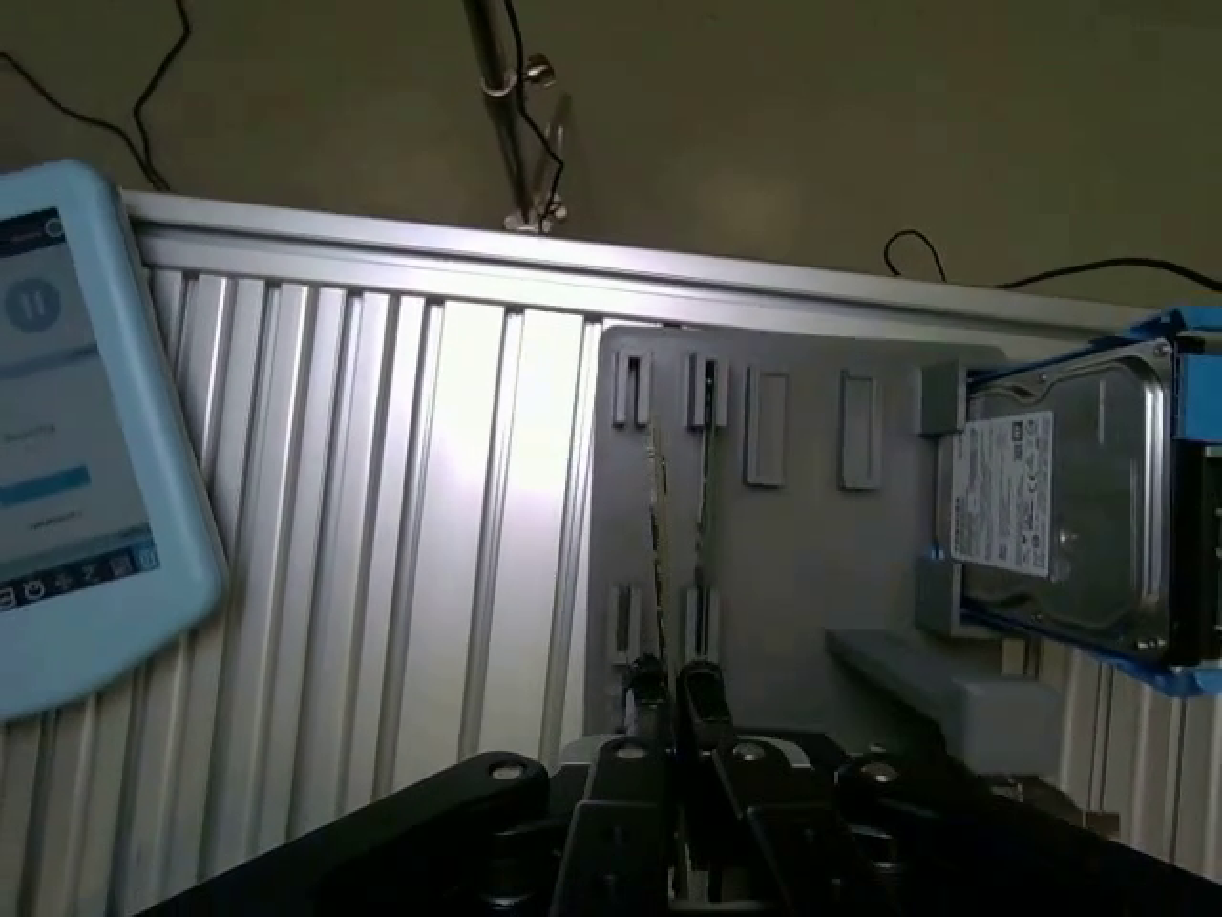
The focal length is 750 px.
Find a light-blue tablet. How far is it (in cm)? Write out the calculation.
Position in the image: (60, 419)
Edges: (112, 188), (112, 681)
Size in the image = 681 - 188 = 493 px
Real size ≈ 21.7 cm
Depth = focal length · real size / size in the image = 750 · 21.7 / 493 = 33.0 cm
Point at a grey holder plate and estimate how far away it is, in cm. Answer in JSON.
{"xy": [764, 554], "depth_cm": 36.2}
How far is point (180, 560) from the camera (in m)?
0.322
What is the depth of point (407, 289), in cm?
36.8
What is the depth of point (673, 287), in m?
0.383
